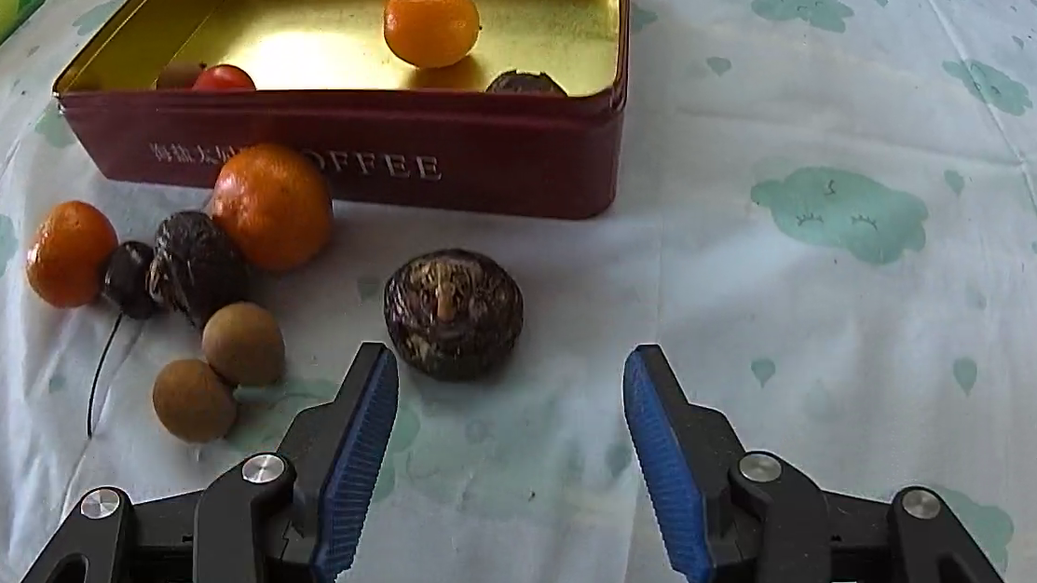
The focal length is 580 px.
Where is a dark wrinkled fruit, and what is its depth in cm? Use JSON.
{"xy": [453, 308], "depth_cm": 14.5}
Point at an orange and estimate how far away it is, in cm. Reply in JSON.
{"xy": [271, 198], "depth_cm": 16.1}
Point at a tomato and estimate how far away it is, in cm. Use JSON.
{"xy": [225, 73], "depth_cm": 21.2}
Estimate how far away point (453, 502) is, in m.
0.14
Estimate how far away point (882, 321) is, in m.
0.16
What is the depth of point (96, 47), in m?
0.21
